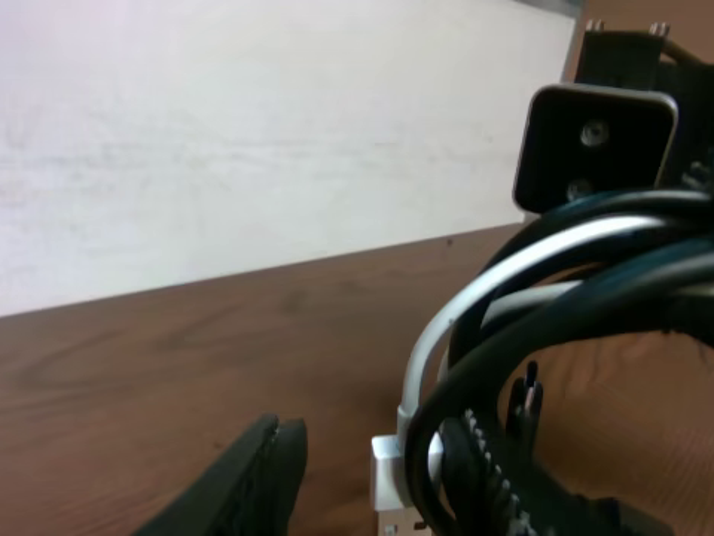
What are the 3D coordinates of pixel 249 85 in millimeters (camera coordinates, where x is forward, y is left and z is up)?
(495, 109, 185)

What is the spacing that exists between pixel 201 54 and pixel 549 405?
0.47m

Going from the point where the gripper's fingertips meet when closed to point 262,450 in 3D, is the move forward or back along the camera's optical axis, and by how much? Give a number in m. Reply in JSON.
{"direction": "back", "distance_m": 0.019}

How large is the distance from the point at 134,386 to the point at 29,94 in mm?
251

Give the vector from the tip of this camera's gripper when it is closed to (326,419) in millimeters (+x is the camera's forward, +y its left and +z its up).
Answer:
(304, 28, -90)

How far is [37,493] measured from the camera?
30.7 cm

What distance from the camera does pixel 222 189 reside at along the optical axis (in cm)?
52.5

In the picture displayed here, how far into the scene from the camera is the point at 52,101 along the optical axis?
410 mm

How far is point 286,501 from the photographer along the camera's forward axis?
85mm

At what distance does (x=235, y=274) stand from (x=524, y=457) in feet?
1.83

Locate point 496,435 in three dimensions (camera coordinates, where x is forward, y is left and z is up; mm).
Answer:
(79, -23, -28)

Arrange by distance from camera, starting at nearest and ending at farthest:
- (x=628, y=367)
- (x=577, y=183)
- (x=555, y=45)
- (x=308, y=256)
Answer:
(x=577, y=183) → (x=628, y=367) → (x=308, y=256) → (x=555, y=45)

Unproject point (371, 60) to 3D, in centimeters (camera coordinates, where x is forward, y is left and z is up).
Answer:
(56.3, -1.7, 24.2)

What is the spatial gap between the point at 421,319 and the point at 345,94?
278 millimetres

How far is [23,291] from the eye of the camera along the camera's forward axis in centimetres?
45.7

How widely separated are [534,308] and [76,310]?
518 mm

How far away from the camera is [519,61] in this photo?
0.70 metres

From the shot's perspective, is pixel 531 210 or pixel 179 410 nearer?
pixel 531 210

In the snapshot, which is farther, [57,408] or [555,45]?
[555,45]

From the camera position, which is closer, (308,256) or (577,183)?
(577,183)

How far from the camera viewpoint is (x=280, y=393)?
41.9cm

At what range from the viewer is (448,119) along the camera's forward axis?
670 millimetres

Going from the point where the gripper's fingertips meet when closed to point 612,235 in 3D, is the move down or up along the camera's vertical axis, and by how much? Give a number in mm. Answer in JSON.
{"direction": "up", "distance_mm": 39}

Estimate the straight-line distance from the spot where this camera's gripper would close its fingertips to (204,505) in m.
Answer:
0.04

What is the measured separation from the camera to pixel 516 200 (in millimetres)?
167

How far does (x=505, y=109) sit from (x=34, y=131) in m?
0.60

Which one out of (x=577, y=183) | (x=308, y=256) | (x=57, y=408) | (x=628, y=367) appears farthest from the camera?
(x=308, y=256)
